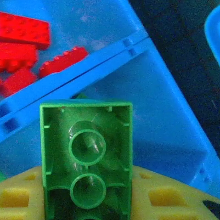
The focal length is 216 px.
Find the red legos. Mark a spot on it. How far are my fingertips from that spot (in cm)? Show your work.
Where the fingertips would meet: at (87, 177), depth ≈ 9.3 cm
Red legos: at (2, 55), depth ≈ 22.2 cm
Forward = object depth - fingertip depth = 22.2 - 9.3 = 12.9 cm
Right of the fingertips ≈ -8.7 cm
Down from the fingertips ≈ -7.9 cm
Distance = sqrt(forward^2 + right^2 + down^2) = sqrt(12.9^2 + (-8.7)^2 + (-7.9)^2) = 17.5 cm
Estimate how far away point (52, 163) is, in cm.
8.0
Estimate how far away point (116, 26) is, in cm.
23.8
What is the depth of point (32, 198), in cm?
6.5
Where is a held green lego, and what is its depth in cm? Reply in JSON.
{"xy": [87, 156], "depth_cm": 7.7}
